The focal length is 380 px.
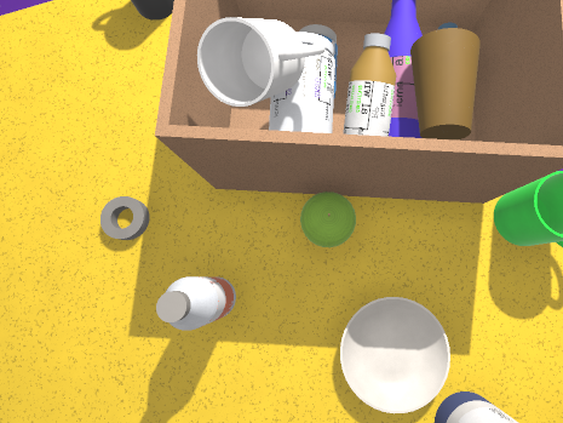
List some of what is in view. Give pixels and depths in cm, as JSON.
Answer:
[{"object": "cup", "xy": [446, 81], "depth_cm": 37.7}]

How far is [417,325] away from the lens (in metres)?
0.52

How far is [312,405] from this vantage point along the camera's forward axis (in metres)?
0.52

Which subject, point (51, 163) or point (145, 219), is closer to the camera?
point (145, 219)

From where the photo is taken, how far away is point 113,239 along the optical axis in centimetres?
58.7

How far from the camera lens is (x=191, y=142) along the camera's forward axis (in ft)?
1.25

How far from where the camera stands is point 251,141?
1.185 ft

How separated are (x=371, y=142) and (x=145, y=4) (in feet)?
1.52

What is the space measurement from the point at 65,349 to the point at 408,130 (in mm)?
543

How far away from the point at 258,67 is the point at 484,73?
33.7cm

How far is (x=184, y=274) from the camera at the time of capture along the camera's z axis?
1.867 ft

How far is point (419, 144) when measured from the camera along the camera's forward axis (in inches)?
13.58

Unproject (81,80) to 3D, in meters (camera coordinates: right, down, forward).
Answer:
(-0.312, -0.207, 0.636)

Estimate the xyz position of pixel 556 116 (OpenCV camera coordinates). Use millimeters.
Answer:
(275, -95, 356)

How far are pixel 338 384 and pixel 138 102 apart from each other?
0.51 metres

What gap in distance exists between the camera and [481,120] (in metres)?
0.54
